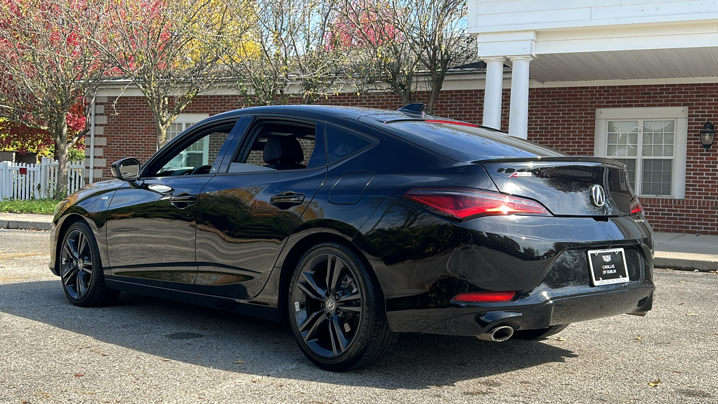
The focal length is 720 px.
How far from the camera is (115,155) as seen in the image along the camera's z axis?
20230 millimetres

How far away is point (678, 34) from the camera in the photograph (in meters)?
11.3

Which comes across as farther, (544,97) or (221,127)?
(544,97)

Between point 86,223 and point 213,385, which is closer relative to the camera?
point 213,385

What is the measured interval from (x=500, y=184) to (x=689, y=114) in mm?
12387

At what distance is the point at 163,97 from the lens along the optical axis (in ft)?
53.4

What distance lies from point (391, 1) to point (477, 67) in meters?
2.75

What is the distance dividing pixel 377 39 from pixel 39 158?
28806 mm

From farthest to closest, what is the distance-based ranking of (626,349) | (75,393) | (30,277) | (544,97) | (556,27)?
1. (544,97)
2. (556,27)
3. (30,277)
4. (626,349)
5. (75,393)

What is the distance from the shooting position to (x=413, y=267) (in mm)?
3580

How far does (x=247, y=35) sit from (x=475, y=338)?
11824mm

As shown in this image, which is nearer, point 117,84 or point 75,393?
point 75,393

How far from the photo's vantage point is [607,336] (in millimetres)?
5083

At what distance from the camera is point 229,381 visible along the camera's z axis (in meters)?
3.77

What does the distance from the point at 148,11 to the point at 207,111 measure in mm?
3401

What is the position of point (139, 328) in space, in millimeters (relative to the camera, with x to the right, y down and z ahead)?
(-1533, 885, 5035)

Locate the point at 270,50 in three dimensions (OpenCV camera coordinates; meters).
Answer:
(-1.93, -3.30, 15.72)

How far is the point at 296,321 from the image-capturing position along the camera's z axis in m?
4.12

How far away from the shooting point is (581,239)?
146 inches

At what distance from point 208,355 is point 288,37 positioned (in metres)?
12.0

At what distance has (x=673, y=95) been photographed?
14464 millimetres

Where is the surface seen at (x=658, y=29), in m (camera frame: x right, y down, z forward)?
(4.73, -2.72, 11.39)

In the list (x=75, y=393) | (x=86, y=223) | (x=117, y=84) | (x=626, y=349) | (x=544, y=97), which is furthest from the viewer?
(x=117, y=84)
